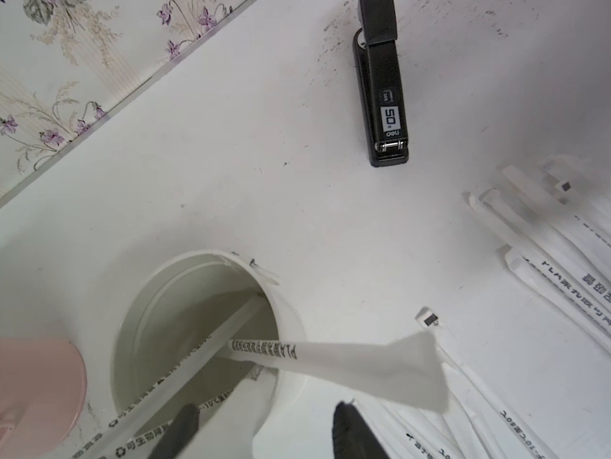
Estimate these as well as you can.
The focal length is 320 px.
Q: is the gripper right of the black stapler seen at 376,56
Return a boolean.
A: False
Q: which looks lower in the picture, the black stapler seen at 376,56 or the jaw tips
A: The jaw tips
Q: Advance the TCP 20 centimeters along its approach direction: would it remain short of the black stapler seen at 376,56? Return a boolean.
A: True
